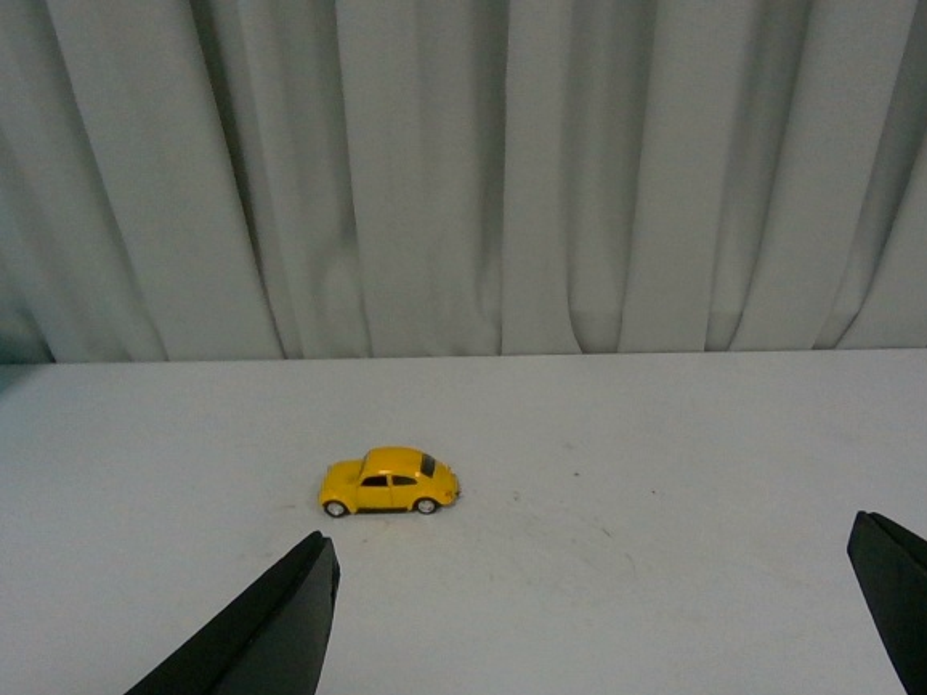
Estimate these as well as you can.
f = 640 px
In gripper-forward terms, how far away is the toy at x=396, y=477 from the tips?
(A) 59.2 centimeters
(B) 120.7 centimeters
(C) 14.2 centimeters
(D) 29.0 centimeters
D

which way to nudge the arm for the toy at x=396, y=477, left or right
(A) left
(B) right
A

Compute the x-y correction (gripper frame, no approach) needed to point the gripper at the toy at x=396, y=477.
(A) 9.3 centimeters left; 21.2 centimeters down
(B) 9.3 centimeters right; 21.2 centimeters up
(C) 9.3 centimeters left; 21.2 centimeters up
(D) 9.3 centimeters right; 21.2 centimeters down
A

